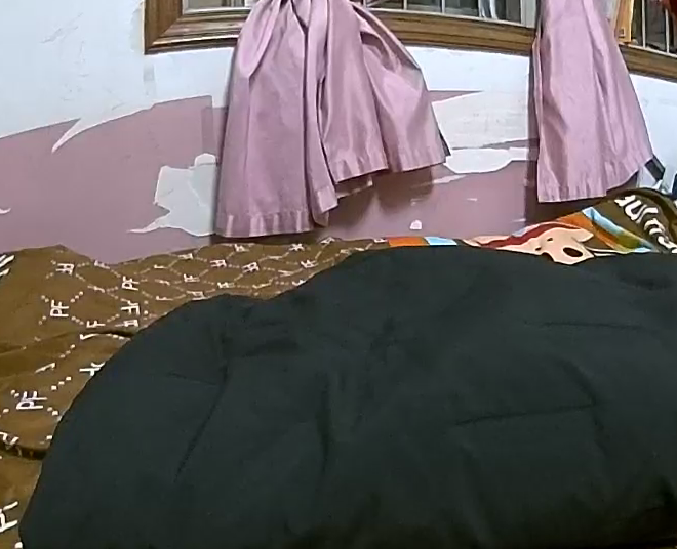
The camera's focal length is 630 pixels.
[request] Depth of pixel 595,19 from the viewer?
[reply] 138.7 centimetres.
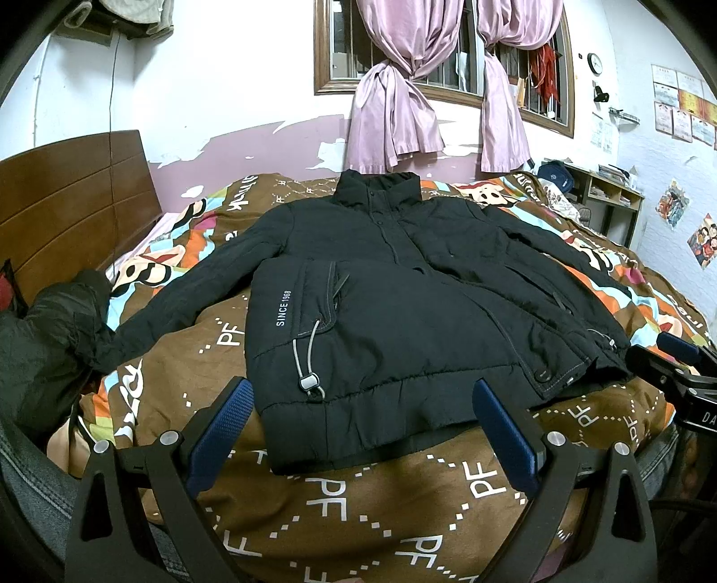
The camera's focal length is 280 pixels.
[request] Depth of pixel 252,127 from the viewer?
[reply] 97.8 centimetres.
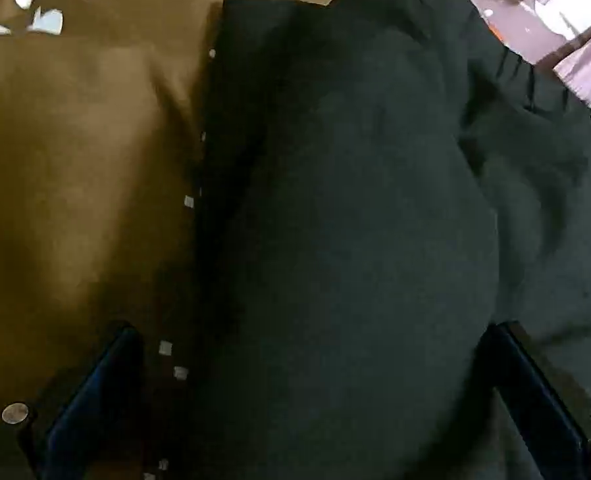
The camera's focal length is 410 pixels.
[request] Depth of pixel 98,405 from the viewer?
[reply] 8.0 centimetres.
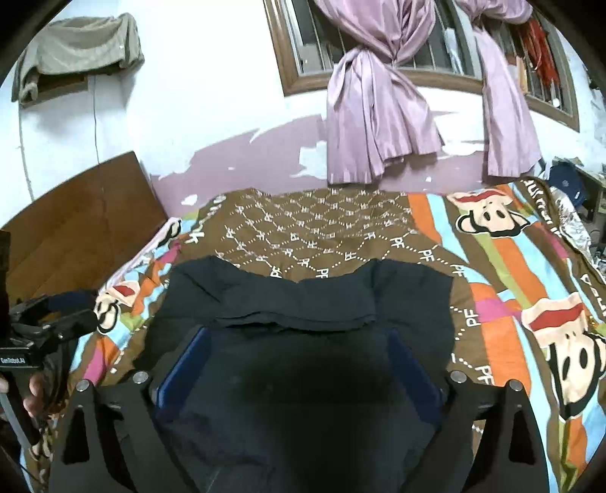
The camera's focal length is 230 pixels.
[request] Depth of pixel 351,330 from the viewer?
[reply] 30.5 centimetres.
